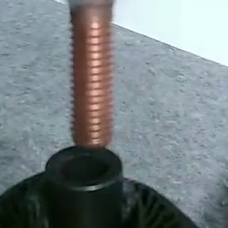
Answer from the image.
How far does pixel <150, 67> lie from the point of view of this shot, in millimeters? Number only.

462

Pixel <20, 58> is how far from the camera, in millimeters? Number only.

440

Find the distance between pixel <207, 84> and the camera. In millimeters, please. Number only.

447

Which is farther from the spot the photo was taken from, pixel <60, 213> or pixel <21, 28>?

pixel <21, 28>

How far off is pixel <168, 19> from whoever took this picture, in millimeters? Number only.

508

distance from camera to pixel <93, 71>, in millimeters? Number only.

91

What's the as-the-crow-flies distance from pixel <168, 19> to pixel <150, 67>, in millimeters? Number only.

79

